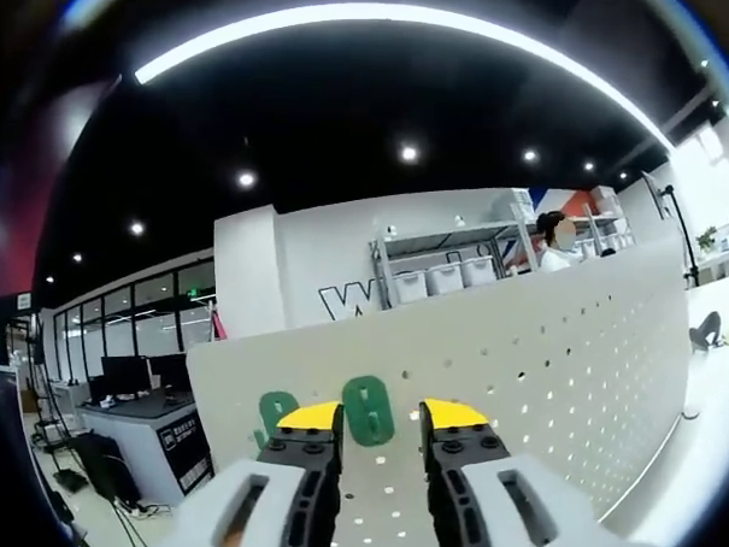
What distance is the spot at column 450, row 289 from the camera at? Round it.
About 7 ft.
What's the camera depth reading for the spot at column 564, row 184? Round it.
About 11 ft.
From the camera, how far is the spot at column 406, row 240? Round it.
About 7 ft.
Work out how far the spot at column 501, row 239 is from the camera's viewpoint. Round it.
About 9 ft.
Please compare the spot at column 254, row 229 and the spot at column 300, row 384 and say which is nearer to the camera.
The spot at column 300, row 384.
What's the spatial distance between the spot at column 511, row 324 and the spot at column 564, row 184? Round it.
About 16 ft.
Determine the distance from the spot at column 300, row 384 to the spot at column 501, row 239. Round it.
About 11 ft.
